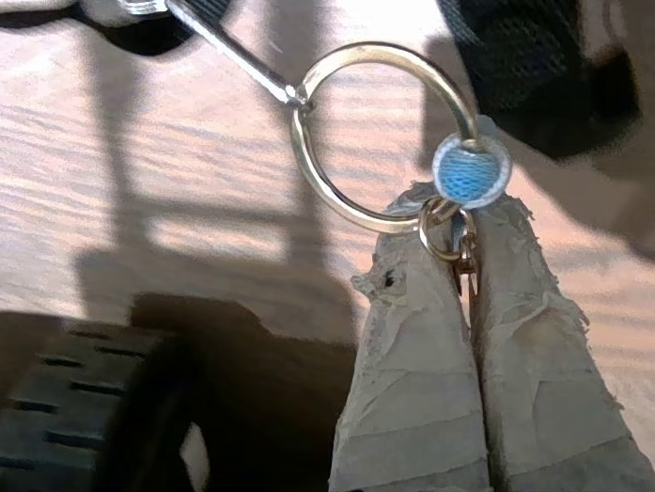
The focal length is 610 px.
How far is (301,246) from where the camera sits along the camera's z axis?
336 millimetres

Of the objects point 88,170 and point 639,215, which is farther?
point 88,170

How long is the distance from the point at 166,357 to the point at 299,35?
0.574 ft

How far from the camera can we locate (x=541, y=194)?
28.5 centimetres

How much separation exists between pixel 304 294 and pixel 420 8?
17.4 centimetres

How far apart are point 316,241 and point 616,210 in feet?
0.51

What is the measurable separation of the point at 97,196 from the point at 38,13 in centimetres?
9.6

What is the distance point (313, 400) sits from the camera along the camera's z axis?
407 mm

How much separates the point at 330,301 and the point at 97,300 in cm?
14.8

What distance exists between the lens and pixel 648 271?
295 mm

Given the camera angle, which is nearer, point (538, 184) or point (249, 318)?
point (538, 184)

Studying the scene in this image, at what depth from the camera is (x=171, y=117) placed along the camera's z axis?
309 millimetres

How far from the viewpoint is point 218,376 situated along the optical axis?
412 mm

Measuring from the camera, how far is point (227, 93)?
0.963ft

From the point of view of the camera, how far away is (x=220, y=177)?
322 millimetres

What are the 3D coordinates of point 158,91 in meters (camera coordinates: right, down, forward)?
(-0.079, -0.073, 0.302)

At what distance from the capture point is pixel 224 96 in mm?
295

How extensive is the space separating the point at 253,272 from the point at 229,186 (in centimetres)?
5.5

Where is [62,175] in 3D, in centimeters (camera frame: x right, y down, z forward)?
(-14.0, -3.8, 34.5)

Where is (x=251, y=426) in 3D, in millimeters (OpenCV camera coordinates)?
(-52, 126, 436)
